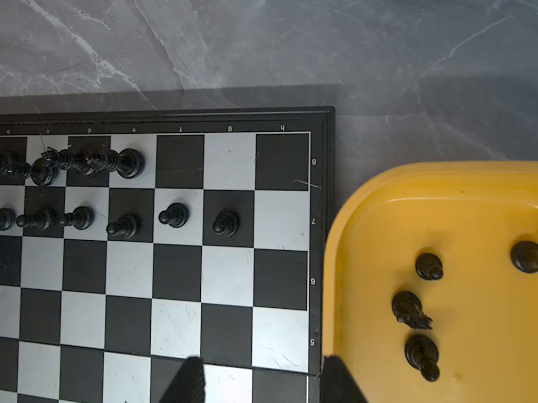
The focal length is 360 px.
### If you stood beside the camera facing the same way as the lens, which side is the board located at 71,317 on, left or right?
left

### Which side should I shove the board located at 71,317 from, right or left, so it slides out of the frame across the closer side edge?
right

